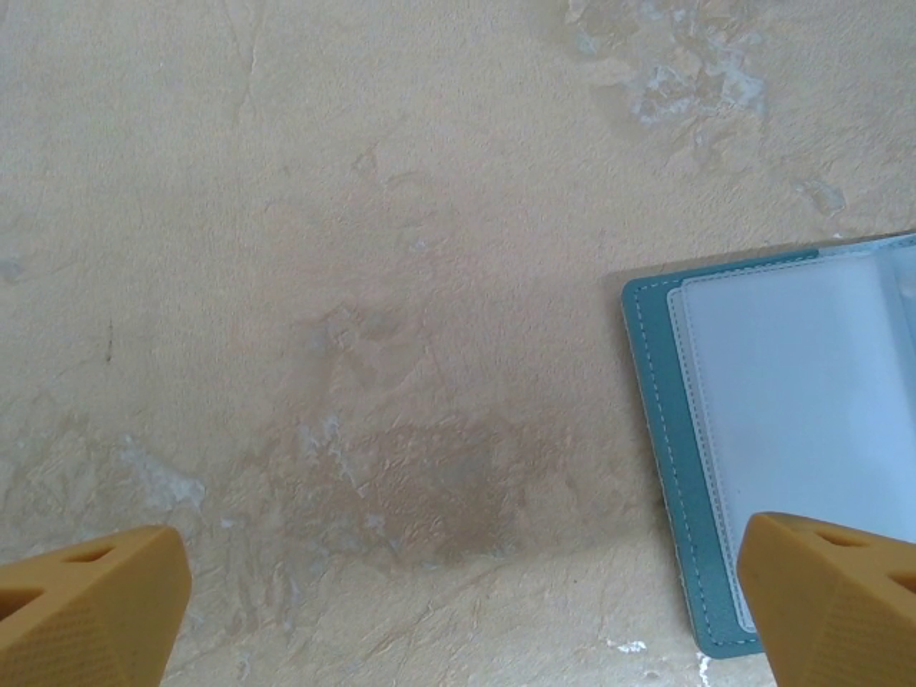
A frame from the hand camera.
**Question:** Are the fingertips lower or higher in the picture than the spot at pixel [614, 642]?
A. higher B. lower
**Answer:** A.

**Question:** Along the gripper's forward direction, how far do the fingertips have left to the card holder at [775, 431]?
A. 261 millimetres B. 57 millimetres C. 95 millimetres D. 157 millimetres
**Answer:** B.

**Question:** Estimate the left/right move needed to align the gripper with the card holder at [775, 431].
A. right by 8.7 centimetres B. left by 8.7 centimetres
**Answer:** A.

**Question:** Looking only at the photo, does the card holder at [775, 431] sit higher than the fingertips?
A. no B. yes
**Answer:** B.

